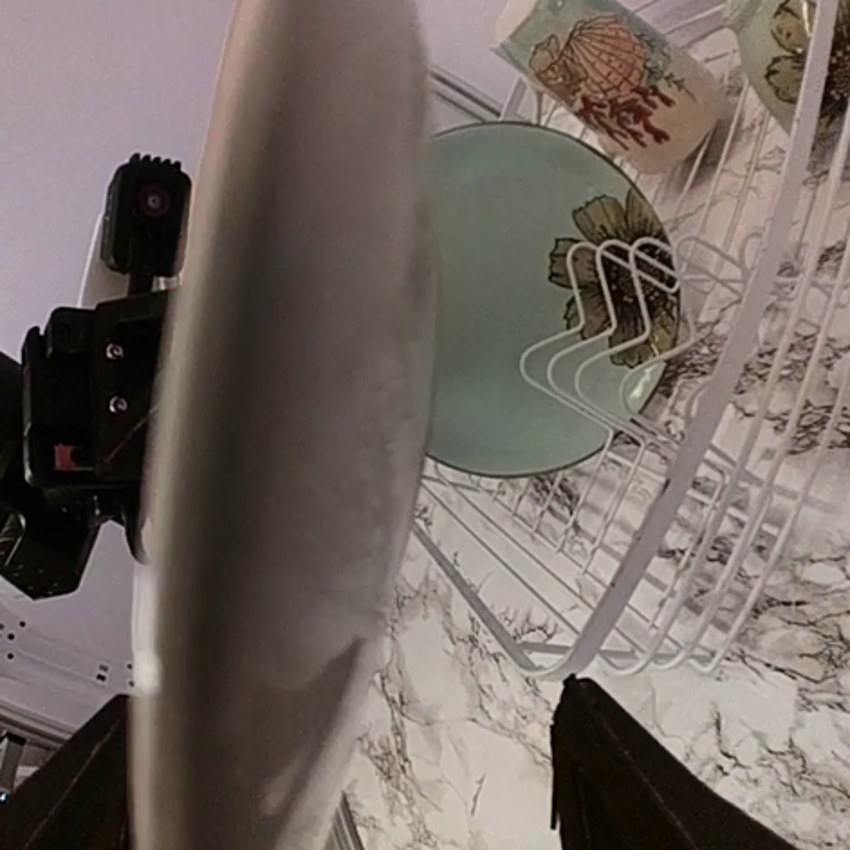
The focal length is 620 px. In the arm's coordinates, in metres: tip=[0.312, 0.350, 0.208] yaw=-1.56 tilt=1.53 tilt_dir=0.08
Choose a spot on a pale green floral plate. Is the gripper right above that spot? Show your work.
Pale green floral plate: at (527, 327)
Spot straight below the gripper: (836, 788)
Error right in the picture ≈ 0.017 m, after correcting for the viewing angle (in raw pixels, the point is left of the landing spot)
Error up in the picture ≈ 0.261 m
Picture right, in the arm's axes = (cos(yaw), sin(yaw)) = (cos(-1.56), sin(-1.56)) = (0.011, -1.000)
Picture up, in the arm's axes = (-sin(yaw), cos(yaw)) = (1.000, 0.011)
Move = error right × picture right + error up × picture up = 0.017 × (0.011, -1.000) + 0.261 × (1.000, 0.011) = (0.261, -0.014) m
New position = tip + move = (0.312, 0.350) + (0.261, -0.014) = (0.573, 0.336) m
Length of the move = √(0.261² + (-0.014)²) = 0.261 m
Lined up (within 0.02 m)? 0.261 ≥ 0.02, so no
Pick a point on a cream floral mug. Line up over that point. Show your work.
Cream floral mug: at (609, 65)
Spot straight below the gripper: (836, 788)
Error right in the picture ≈ 0.176 m, after correcting for the viewing angle (in raw pixels, the point is left of the landing spot)
Error up in the picture ≈ 0.316 m
Picture right, in the arm's axes = (cos(yaw), sin(yaw)) = (cos(-1.56), sin(-1.56)) = (0.011, -1.000)
Picture up, in the arm's axes = (-sin(yaw), cos(yaw)) = (1.000, 0.011)
Move = error right × picture right + error up × picture up = 0.176 × (0.011, -1.000) + 0.316 × (1.000, 0.011) = (0.318, -0.173) m
New position = tip + move = (0.312, 0.350) + (0.318, -0.173) = (0.630, 0.177) m
Length of the move = √(0.318² + (-0.173)²) = 0.362 m
Already lined up (within 0.02 m)? 0.362 ≥ 0.02, so no
